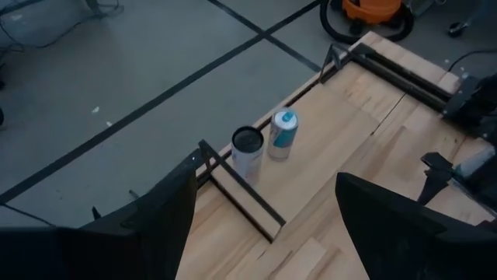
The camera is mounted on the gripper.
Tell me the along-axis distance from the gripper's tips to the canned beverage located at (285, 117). 0.373 meters forward.
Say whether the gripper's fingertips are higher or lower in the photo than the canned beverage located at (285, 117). The gripper's fingertips are lower in the photo.
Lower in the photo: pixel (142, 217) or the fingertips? Pixel (142, 217) is lower in the photo.
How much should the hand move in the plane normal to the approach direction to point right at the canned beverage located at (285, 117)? Go 0.056 meters right and 0.065 meters down.
